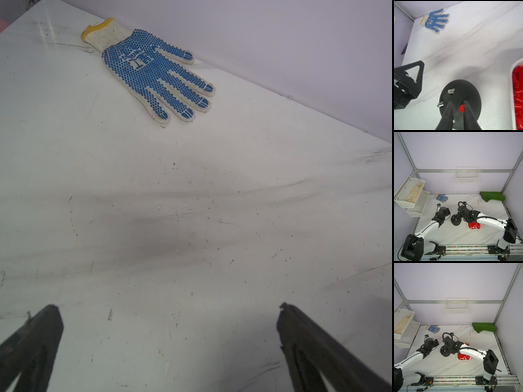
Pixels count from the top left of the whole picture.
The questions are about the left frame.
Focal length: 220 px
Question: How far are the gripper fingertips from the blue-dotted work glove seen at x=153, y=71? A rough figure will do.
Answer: 35 centimeters

